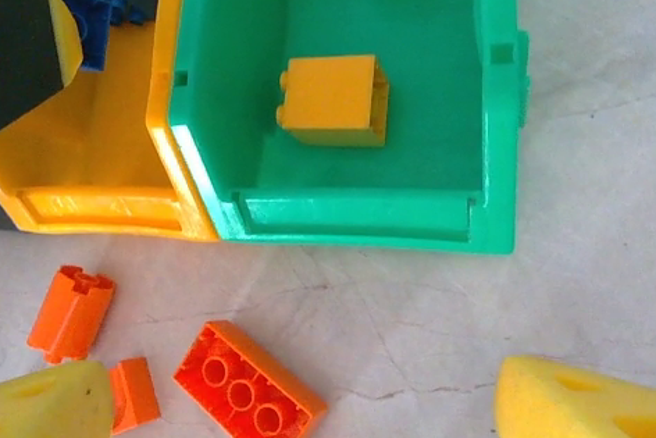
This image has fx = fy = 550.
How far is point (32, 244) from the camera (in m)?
0.33
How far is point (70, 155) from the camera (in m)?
0.30
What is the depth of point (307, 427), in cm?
22.5
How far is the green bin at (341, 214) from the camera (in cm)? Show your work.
Physical size ≈ 12.2 cm
Opposite edges: (178, 49), (527, 49)
Size in the image = 527 - 178 = 349 px
Distance from the camera = focal length · physical size / size in the image = 550 · 12.2 / 349 = 19.2 cm
